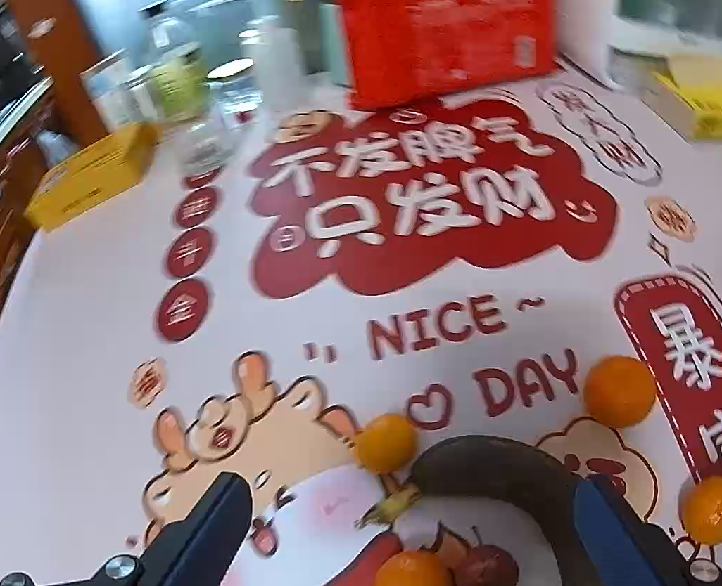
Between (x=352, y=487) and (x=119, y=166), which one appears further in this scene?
(x=119, y=166)

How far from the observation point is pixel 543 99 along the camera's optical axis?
1.523ft

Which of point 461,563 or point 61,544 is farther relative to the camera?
point 61,544

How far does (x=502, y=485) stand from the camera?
0.20 metres

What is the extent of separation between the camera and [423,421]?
250mm

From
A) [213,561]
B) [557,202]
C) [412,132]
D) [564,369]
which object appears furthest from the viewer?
[412,132]

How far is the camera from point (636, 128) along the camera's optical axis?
1.358 ft

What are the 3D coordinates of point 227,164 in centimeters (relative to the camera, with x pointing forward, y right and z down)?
(46.8, -15.4, -15.0)

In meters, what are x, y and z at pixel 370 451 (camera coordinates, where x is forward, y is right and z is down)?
(0.221, 0.004, 0.085)

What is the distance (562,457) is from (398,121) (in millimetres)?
384

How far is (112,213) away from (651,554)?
572 millimetres

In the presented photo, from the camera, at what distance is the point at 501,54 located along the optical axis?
1.496ft

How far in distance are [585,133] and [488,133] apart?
0.365 feet

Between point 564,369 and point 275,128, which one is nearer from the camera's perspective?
point 564,369

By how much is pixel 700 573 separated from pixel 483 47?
1.738 feet

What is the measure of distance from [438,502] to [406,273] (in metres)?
0.17

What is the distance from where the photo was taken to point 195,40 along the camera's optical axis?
47.7 cm

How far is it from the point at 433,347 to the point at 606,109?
405 millimetres

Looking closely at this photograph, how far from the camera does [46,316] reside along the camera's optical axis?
1.266 feet

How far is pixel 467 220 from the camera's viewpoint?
1.141ft

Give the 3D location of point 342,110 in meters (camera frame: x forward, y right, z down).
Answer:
(0.498, -0.027, -0.225)

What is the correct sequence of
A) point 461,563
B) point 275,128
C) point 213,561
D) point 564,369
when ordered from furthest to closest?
point 275,128 → point 564,369 → point 461,563 → point 213,561

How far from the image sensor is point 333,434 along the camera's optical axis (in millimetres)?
255
